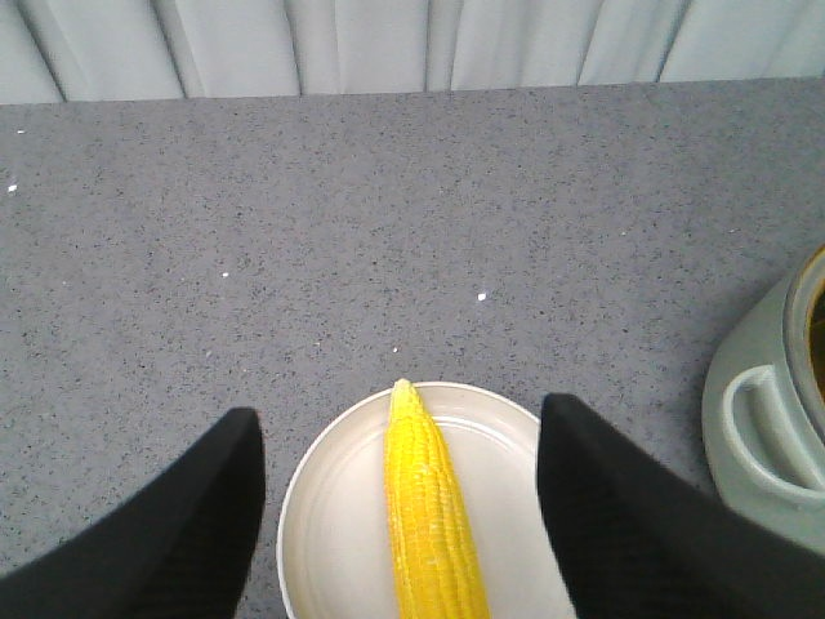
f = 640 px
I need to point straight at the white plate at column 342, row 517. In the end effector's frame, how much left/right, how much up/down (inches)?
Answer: It's 1.3 inches to the left and 8.6 inches down.
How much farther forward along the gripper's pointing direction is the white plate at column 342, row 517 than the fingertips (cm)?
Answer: It's 22.7 centimetres.
